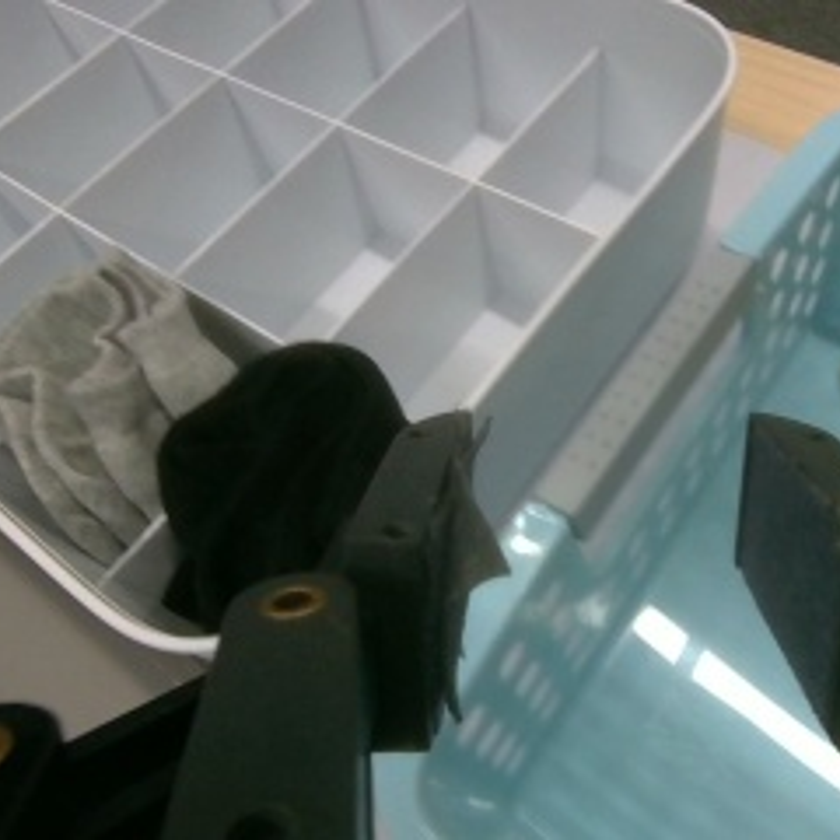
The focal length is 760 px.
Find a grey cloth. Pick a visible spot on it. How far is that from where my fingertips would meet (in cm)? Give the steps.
Where the fingertips would meet: at (597, 464), depth ≈ 11.2 cm
Grey cloth: at (99, 365), depth ≈ 20.2 cm
Forward = object depth − fingertip depth = 20.2 − 11.2 = 9.0 cm
Right of the fingertips ≈ -12.5 cm
Down from the fingertips ≈ -2.1 cm
Straight-line distance = √(forward² + right² + down²) = √(9.0² + (-12.5)² + (-2.1)²) = 15.5 cm
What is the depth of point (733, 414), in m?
0.226
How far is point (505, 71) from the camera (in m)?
0.304
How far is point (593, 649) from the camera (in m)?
0.205
